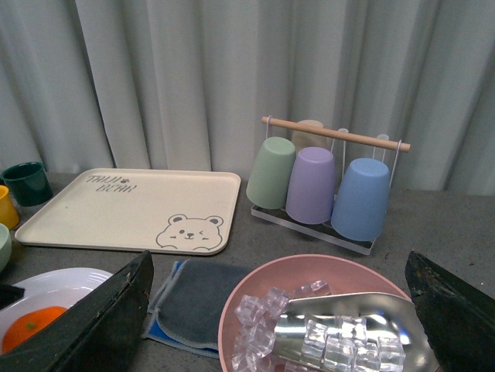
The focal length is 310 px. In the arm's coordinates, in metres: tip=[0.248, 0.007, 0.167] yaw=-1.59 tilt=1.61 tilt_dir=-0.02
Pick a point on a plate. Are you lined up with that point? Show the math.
Plate: at (63, 287)
Going straight down, the gripper lands: below the picture
Offset right in the picture ≈ -0.273 m
Offset up in the picture ≈ 0.234 m
Picture right, in the arm's axes = (cos(yaw), sin(yaw)) = (cos(-1.59), sin(-1.59)) = (-0.019, -1.000)
Picture up, in the arm's axes = (-sin(yaw), cos(yaw)) = (1.000, -0.019)
Move = offset right × picture right + offset up × picture up = -0.273 × (-0.019, -1.000) + 0.234 × (1.000, -0.019) = (0.239, 0.269) m
Goal = tip + move = (0.248, 0.007) + (0.239, 0.269) = (0.487, 0.276) m
Length of the move = √(0.239² + 0.269²) = 0.360 m
Lined up (within 0.02 m)? 0.360 ≥ 0.02, so no
